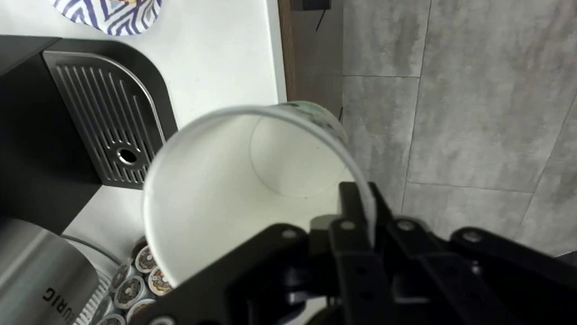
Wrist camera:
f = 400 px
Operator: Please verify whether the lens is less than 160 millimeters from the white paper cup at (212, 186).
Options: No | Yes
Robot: No
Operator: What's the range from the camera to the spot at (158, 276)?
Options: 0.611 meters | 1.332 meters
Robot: 0.611 meters
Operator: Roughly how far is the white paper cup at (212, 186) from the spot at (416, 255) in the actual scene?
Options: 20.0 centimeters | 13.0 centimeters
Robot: 13.0 centimeters
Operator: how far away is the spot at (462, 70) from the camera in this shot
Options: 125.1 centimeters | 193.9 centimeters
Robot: 125.1 centimeters
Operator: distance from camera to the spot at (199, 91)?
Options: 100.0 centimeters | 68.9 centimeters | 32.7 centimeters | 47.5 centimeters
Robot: 47.5 centimeters
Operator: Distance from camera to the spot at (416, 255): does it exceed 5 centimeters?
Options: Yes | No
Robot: Yes
